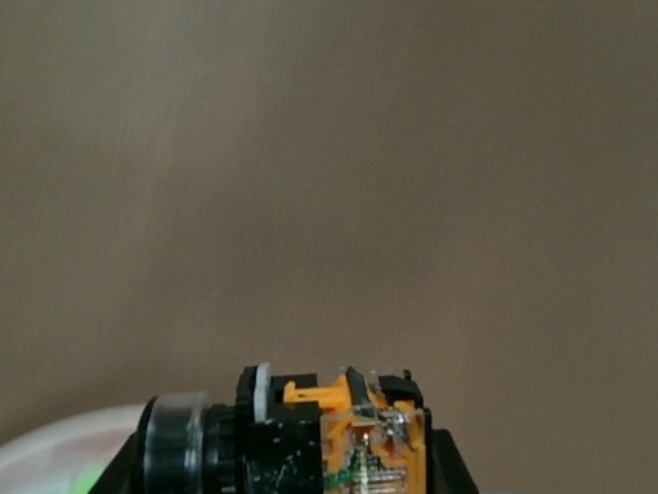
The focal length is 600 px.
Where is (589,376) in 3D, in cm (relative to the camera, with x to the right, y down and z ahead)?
(11.4, 5.7, 26.0)

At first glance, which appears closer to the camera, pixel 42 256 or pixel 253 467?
pixel 253 467

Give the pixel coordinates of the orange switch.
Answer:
[329,467]

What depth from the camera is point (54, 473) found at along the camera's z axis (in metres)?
0.183

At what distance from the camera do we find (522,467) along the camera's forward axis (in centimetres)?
24.7

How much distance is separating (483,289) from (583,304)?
0.160 feet

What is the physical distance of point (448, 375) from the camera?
0.803 ft

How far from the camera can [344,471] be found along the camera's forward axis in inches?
5.22

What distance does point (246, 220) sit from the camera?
0.765 feet

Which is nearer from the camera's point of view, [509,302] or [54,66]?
[54,66]

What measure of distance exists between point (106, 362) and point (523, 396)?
0.168 m

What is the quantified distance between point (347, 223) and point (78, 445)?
125 millimetres

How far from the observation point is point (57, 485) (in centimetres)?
18.2

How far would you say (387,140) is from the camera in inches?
9.90

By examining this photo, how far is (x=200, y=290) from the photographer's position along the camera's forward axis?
0.741ft

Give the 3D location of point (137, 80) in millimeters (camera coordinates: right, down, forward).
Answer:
(-75, -65, 230)

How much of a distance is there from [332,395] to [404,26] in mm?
182

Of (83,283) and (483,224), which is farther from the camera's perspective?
(483,224)
